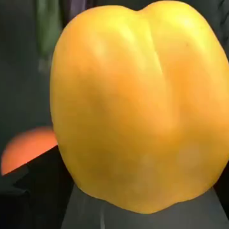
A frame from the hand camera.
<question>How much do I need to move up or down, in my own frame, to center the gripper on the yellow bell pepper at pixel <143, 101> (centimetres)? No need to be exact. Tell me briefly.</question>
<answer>About 4 cm up.</answer>
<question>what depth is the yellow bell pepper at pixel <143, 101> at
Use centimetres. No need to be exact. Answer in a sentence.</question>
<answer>I'd say 7 cm.</answer>
